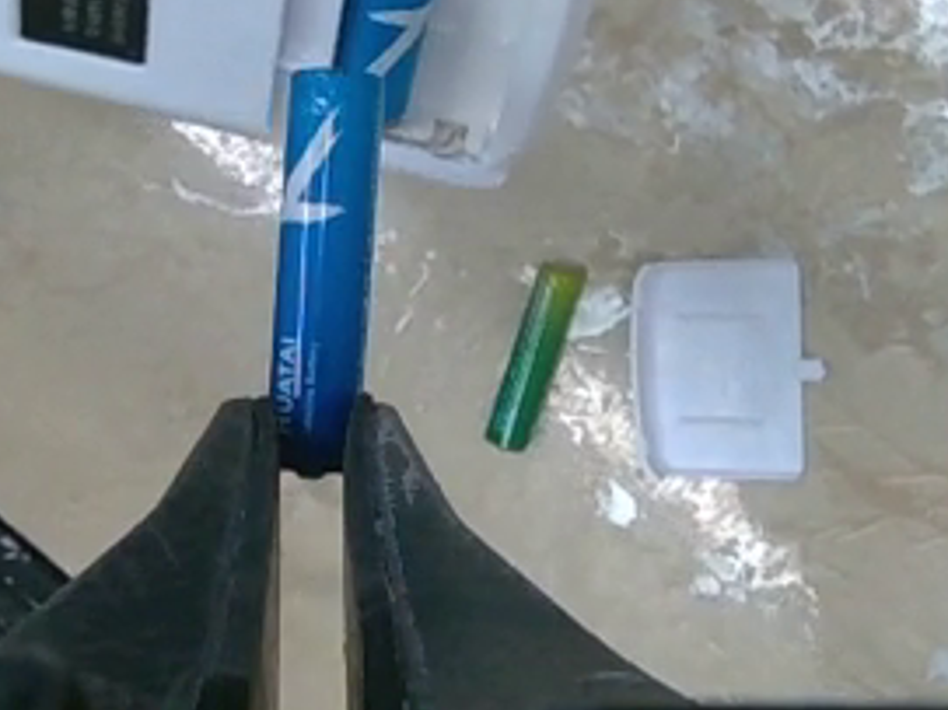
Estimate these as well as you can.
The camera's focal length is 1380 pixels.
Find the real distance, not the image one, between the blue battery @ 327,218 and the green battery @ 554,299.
approximately 17.2 centimetres
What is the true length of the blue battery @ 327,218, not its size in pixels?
approximately 4.2 centimetres
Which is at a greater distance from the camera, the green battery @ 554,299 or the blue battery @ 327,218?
the green battery
